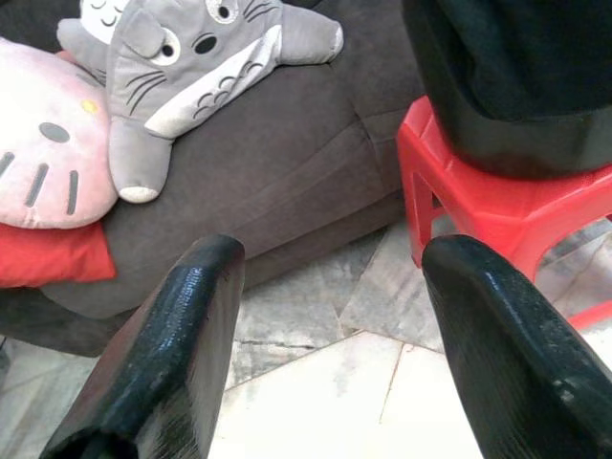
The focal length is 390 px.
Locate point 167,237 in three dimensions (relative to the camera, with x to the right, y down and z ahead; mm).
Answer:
(-246, 17, 672)

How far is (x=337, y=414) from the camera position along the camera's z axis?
2.407 ft

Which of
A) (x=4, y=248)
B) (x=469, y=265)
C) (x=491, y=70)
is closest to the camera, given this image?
(x=469, y=265)

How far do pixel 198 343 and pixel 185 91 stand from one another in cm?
64.7

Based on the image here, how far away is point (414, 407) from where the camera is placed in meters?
0.689

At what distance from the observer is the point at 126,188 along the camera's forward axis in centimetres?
62.9

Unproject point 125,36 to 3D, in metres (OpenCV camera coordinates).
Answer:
(-0.284, -0.294, 0.597)

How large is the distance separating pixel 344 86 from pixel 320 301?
0.462m

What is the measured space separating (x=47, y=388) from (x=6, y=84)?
0.851 metres

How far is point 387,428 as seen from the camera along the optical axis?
68.7 centimetres

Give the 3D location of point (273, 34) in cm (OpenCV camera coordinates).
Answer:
(-6.3, -33.5, 67.5)

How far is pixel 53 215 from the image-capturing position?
1.873 ft

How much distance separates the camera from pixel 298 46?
69.1 cm

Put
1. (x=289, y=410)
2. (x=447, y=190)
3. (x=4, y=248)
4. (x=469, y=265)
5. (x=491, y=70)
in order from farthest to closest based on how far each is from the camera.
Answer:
(x=289, y=410), (x=4, y=248), (x=447, y=190), (x=491, y=70), (x=469, y=265)

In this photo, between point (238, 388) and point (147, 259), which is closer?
point (147, 259)

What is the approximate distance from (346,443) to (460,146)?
57.2cm

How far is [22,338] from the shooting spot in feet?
2.755

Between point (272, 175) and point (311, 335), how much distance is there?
0.385 meters

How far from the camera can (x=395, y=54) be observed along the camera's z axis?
0.623 meters

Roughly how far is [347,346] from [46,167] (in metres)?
0.613

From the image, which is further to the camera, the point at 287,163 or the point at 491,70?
the point at 287,163

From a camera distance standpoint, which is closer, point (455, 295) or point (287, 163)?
point (455, 295)

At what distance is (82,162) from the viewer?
600 millimetres
